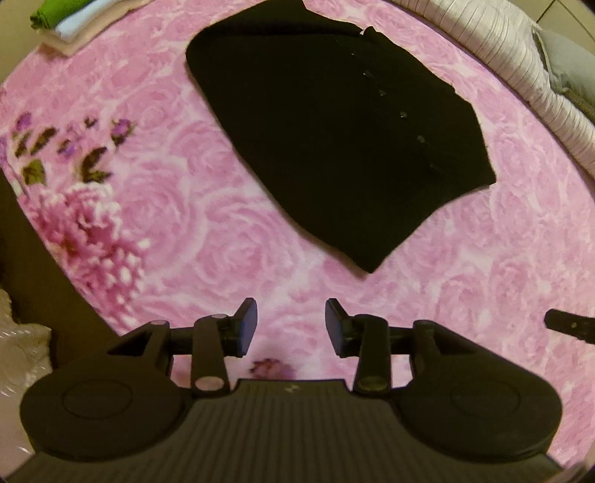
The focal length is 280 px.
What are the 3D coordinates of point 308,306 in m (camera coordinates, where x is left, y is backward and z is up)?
(-0.013, -0.308, -0.073)

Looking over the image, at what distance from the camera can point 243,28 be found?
0.362m

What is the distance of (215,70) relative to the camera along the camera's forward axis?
343 mm

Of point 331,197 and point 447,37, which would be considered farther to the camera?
point 447,37

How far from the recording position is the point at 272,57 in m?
0.357

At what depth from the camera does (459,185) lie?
0.370 metres

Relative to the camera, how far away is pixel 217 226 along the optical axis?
0.314 m

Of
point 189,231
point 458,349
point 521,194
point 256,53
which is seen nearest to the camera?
point 458,349

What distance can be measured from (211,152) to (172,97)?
126mm

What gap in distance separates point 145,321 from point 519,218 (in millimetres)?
615

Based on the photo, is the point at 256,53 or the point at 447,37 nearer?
the point at 256,53

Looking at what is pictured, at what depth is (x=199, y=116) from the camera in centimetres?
34.5

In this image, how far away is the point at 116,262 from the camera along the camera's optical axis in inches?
11.17

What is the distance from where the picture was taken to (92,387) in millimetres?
48

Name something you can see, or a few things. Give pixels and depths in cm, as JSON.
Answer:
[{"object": "pink rose-patterned bedspread", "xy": [167, 207], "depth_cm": 30.9}, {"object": "black garment", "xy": [334, 134], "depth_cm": 34.3}]

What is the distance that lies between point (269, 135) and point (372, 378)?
322 millimetres

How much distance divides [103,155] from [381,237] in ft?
1.268

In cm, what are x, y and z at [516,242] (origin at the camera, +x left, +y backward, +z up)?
(-38.8, -38.3, -0.3)
